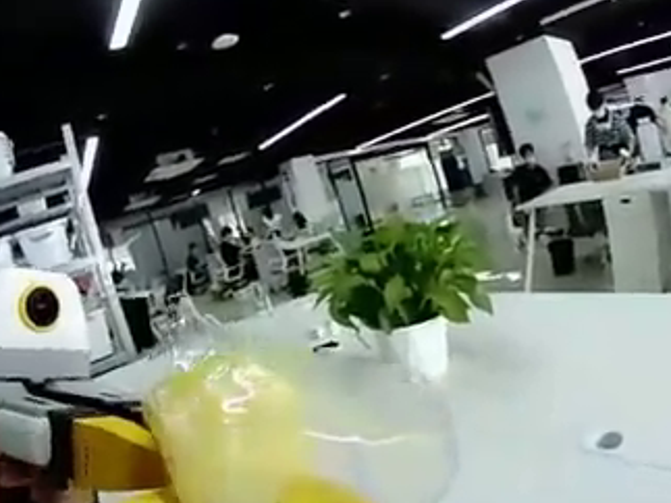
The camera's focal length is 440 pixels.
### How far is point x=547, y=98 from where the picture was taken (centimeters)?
441.3 cm.

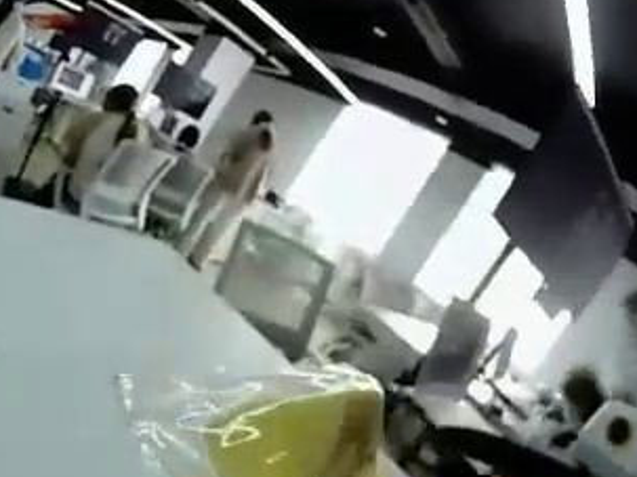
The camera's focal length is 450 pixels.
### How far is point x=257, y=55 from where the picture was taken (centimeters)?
541.6 cm.

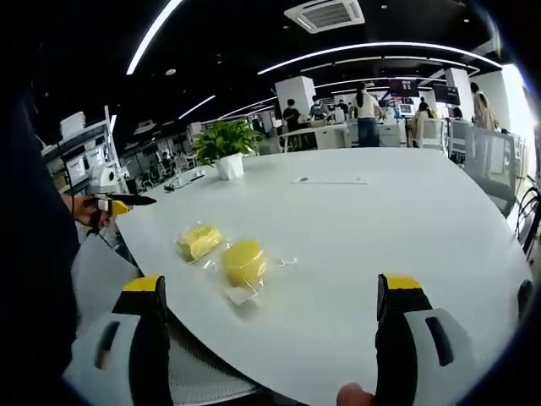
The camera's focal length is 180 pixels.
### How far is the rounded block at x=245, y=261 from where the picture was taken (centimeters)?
26.5 cm.

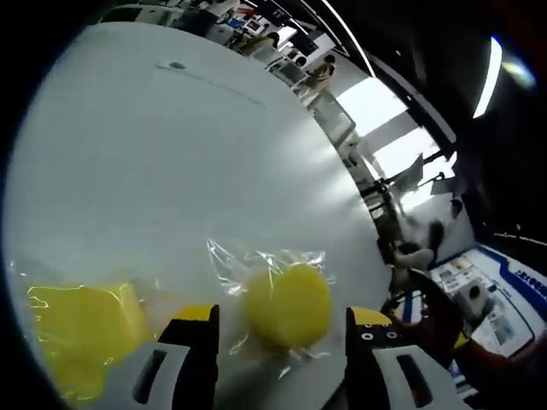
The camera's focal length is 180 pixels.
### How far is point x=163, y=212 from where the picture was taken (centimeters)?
12.4 cm.

